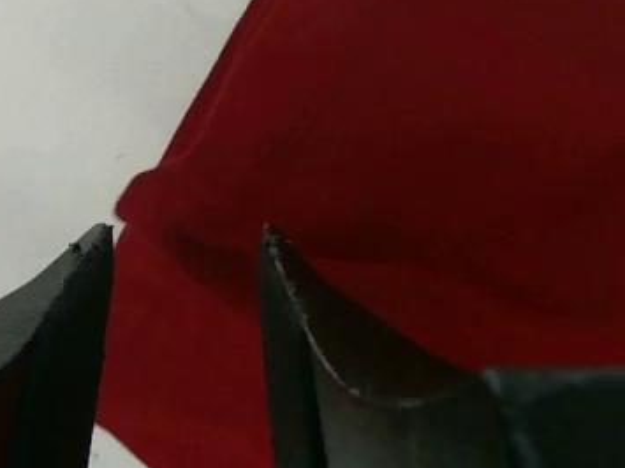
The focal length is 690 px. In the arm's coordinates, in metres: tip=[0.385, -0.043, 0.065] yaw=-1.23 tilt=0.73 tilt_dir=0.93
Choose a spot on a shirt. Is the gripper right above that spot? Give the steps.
Shirt: at (488, 71)
Spot straight below the gripper: (242, 228)
Offset right in the image ≈ 0.055 m
Offset up in the image ≈ 0.043 m
Image right, in the arm's axes = (cos(yaw), sin(yaw)) = (cos(-1.23), sin(-1.23)) = (0.334, -0.942)
Image up, in the arm's axes = (-sin(yaw), cos(yaw)) = (0.942, 0.334)
Move = offset right * image right + offset up * image up = 0.055 * (0.334, -0.942) + 0.043 * (0.942, 0.334) = (0.059, -0.037) m
Goal = tip + move = (0.385, -0.043) + (0.059, -0.037) = (0.444, -0.080) m
Distance to move = sqrt(0.059^2 + (-0.037)^2) = 0.070 m
Lined up (within 0.02 m)? 0.070 >= 0.02, so no
